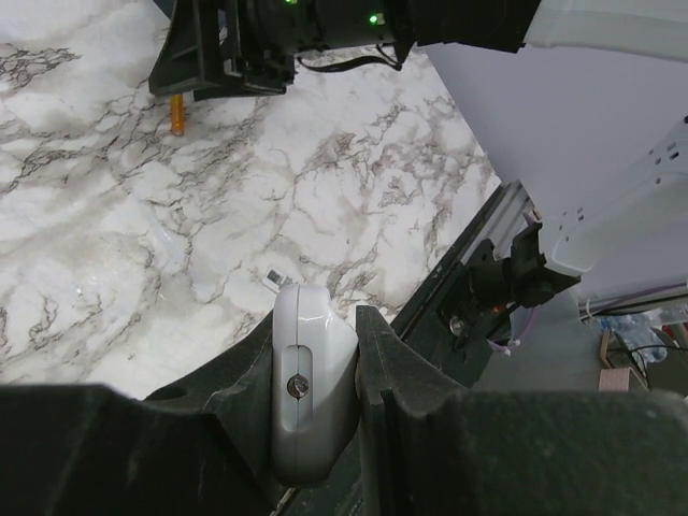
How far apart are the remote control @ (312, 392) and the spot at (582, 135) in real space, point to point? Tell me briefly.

Best guess: 760mm.

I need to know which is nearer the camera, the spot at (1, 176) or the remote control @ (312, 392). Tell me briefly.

The remote control @ (312, 392) is nearer the lens.

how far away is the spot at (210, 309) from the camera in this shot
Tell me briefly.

I'd say 360mm.

